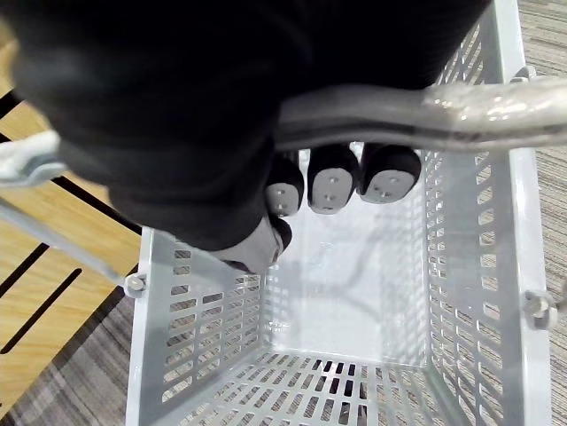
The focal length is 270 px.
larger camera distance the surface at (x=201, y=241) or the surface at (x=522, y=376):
surface at (x=522, y=376)
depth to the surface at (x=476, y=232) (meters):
0.170
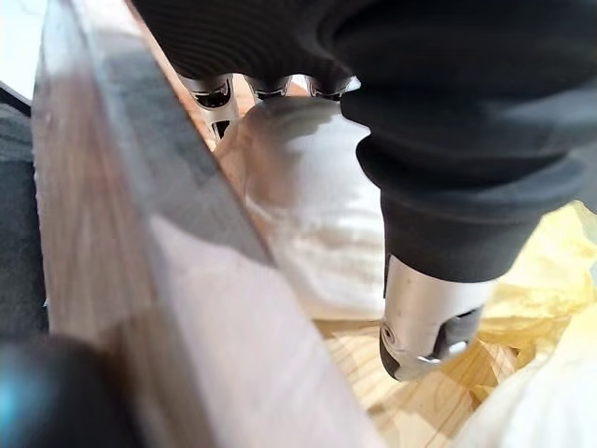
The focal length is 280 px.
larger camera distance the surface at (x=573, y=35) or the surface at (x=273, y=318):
surface at (x=273, y=318)
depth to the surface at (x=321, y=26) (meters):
0.057
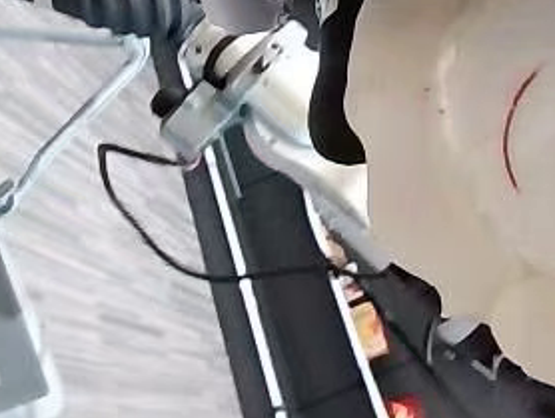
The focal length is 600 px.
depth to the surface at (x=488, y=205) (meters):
0.083
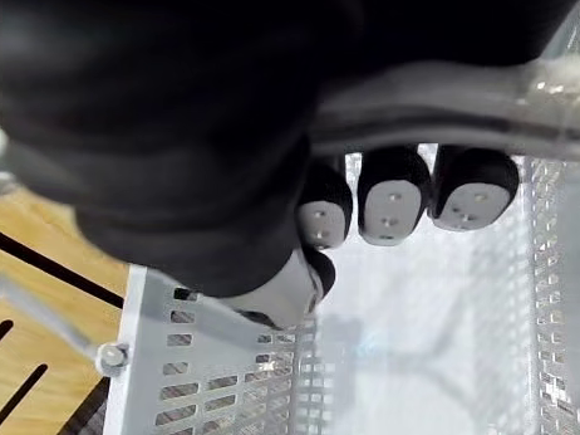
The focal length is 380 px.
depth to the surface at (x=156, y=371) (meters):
0.212
